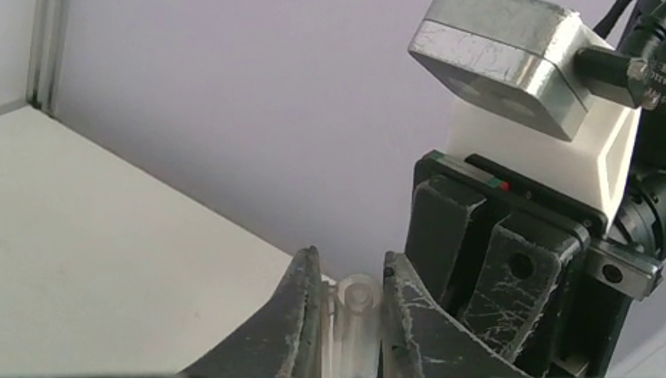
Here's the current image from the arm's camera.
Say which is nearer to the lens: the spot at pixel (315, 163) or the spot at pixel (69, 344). spot at pixel (69, 344)
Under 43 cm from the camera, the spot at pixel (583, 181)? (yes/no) Yes
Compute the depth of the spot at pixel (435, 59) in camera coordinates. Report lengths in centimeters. 16.6
